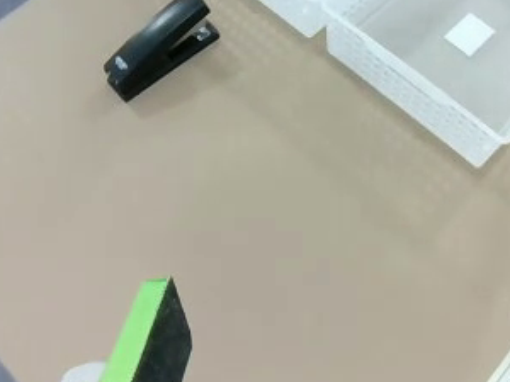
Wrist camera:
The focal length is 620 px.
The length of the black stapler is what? It comes to about 117 millimeters.
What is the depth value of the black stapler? I'd estimate 567 millimeters.
